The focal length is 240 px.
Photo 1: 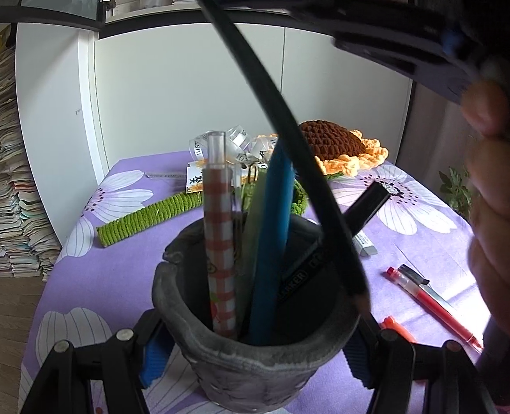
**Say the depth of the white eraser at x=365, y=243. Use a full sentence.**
In this image, the depth of the white eraser at x=365, y=243 is roughly 227 mm.

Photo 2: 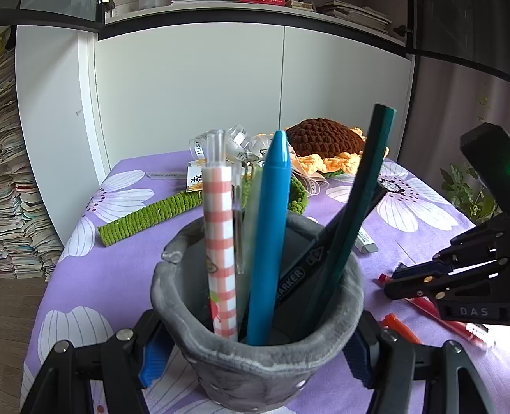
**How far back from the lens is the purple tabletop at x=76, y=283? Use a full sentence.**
In camera coordinates, the purple tabletop at x=76, y=283 has a depth of 173 mm.

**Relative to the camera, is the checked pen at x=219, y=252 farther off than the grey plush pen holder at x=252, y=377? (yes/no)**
Yes

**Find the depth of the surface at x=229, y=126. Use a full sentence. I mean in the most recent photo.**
The camera sees the surface at x=229, y=126 at a depth of 660 mm.

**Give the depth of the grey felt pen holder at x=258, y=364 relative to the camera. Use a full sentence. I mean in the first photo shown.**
The range from the camera to the grey felt pen holder at x=258, y=364 is 50 mm.

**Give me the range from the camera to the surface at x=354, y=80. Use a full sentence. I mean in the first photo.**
The z-distance from the camera to the surface at x=354, y=80 is 657 mm.

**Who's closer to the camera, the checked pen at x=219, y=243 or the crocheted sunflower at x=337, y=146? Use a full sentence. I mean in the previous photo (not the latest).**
Checking the checked pen at x=219, y=243 against the crocheted sunflower at x=337, y=146, the one with less depth is the checked pen.

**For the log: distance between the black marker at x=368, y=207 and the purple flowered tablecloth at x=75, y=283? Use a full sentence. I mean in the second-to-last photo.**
The straight-line distance between the black marker at x=368, y=207 and the purple flowered tablecloth at x=75, y=283 is 241 mm.

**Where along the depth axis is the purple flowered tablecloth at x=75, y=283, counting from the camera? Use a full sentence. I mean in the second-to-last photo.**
The depth of the purple flowered tablecloth at x=75, y=283 is 171 mm.

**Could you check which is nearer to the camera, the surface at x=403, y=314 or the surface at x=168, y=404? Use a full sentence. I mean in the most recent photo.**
Between the surface at x=403, y=314 and the surface at x=168, y=404, the one that comes first in depth is the surface at x=168, y=404.

